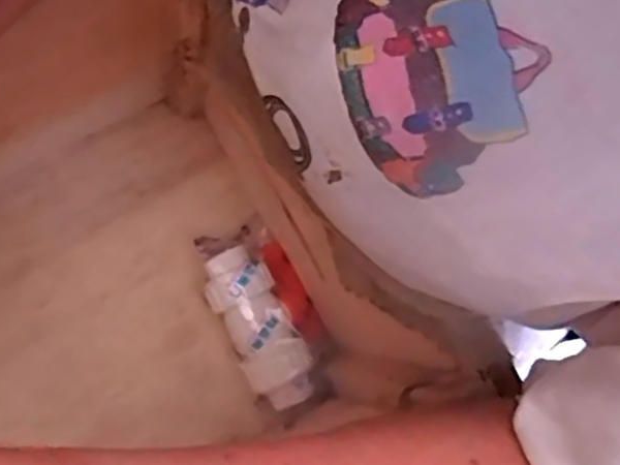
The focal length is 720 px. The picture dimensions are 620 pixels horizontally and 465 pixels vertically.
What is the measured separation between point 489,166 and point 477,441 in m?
0.126

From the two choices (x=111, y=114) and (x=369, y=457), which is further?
(x=111, y=114)

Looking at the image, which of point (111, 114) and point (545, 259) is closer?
point (545, 259)

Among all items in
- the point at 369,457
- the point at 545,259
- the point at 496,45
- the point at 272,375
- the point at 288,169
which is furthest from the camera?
the point at 272,375

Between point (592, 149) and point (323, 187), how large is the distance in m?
0.115

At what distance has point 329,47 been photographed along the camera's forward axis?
23.8cm

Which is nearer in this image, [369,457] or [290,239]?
[369,457]

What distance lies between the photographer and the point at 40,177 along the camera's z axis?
1.785 feet

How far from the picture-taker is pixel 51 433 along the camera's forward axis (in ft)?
1.717

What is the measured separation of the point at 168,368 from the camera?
1.793ft

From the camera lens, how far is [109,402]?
1.741 feet

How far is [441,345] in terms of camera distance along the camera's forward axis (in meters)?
0.346

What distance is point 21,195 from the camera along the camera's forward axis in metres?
0.539

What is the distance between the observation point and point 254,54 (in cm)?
27.6

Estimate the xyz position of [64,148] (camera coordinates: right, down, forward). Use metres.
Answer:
(-0.191, -0.066, 0.548)

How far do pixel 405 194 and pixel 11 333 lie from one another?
0.393 m

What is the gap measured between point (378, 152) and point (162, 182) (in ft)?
1.167

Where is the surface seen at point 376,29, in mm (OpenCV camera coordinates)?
(20, -62, 219)

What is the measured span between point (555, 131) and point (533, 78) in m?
0.015

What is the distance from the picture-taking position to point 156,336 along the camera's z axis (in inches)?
21.60

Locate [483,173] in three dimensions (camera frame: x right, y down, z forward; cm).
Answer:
(5.0, -1.7, 20.8)

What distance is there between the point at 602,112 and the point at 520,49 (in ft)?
0.087

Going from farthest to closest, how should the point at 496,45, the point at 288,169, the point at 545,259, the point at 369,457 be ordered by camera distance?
the point at 288,169, the point at 369,457, the point at 545,259, the point at 496,45
